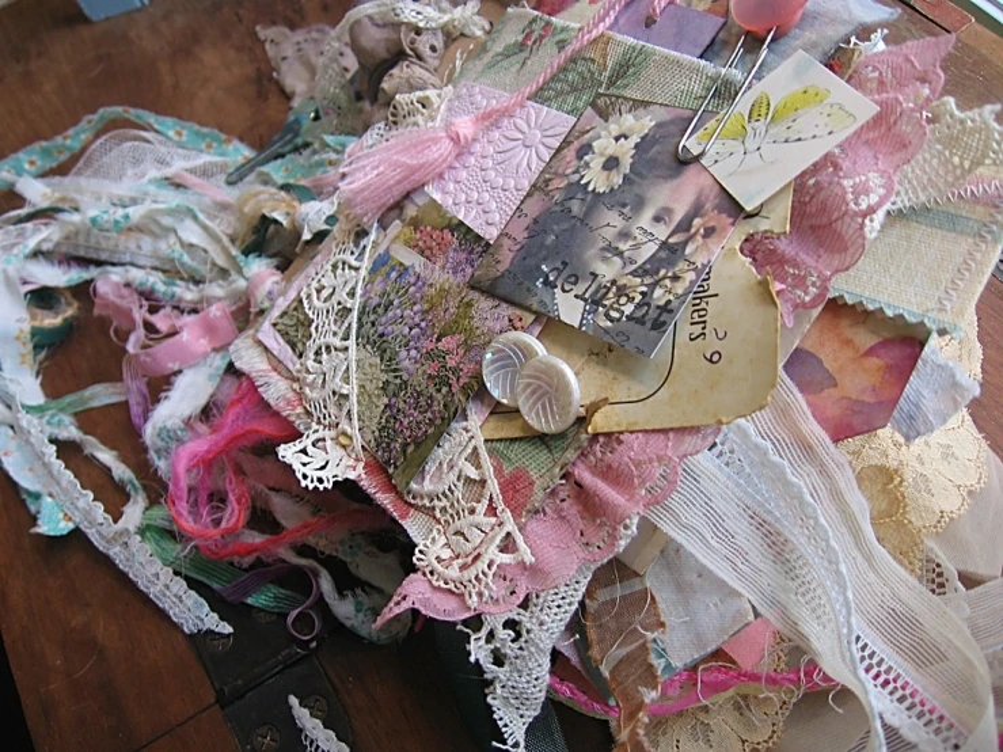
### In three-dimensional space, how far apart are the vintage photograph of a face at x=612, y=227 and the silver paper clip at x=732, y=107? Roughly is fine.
0.04 meters

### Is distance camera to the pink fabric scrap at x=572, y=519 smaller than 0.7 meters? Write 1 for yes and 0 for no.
1

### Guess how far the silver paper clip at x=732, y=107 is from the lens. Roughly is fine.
0.32 meters

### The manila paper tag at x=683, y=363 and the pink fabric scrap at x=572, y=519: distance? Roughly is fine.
0.05 meters

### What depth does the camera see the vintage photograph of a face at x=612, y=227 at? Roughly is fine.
0.32 meters

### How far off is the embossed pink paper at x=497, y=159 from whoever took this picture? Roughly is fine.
0.35 meters

